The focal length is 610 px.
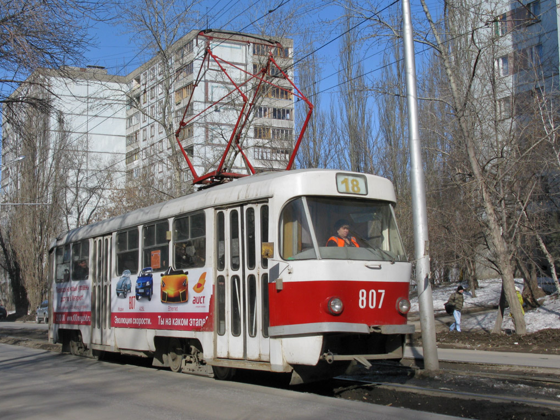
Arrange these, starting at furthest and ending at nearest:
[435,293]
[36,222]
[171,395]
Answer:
[36,222]
[435,293]
[171,395]

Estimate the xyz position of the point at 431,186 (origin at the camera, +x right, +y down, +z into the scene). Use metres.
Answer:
(5.50, -0.86, 22.01)

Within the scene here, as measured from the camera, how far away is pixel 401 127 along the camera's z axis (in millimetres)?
34970

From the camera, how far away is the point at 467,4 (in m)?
15.4

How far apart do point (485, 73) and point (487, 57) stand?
0.41 meters

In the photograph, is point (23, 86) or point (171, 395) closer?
point (171, 395)

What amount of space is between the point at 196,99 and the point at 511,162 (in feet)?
100

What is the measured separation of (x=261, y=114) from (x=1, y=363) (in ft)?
67.2

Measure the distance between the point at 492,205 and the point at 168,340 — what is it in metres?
9.09

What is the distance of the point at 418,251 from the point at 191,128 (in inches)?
912

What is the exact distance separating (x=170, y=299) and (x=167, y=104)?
50.6ft

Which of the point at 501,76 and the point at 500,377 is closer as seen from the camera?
the point at 500,377

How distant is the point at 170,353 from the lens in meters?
11.0

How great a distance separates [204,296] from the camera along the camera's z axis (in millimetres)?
9495

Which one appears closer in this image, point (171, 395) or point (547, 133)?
point (171, 395)

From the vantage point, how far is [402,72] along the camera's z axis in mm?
35562

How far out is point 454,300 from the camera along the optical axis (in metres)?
18.8

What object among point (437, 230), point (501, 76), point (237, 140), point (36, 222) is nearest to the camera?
point (237, 140)

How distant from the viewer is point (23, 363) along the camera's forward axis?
14.1 meters

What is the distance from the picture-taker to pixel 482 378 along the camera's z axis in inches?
381

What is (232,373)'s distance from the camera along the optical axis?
9601 millimetres

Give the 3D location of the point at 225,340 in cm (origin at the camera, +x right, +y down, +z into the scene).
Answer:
(-81, 195, 907)

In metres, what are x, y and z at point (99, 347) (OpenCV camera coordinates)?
(-3.98, 3.04, 13.43)
